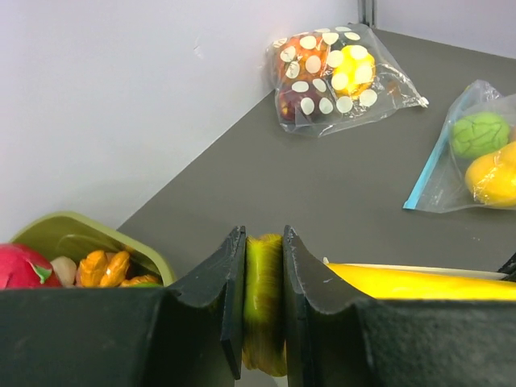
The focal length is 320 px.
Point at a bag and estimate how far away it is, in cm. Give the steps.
Position in the image: (337, 81)
Edges: (275, 94), (395, 62)
Size in the image = √((395 - 275)² + (94 - 62)²) = 124 px
Physical size ≈ 22.2 cm
Depth = focal length × physical size / size in the image = 320 × 22.2 / 124 = 57.3 cm
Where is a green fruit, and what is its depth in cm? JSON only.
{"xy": [480, 133], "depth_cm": 41.1}
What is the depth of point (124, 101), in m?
0.480
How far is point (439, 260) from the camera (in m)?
0.397
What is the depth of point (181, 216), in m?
0.554
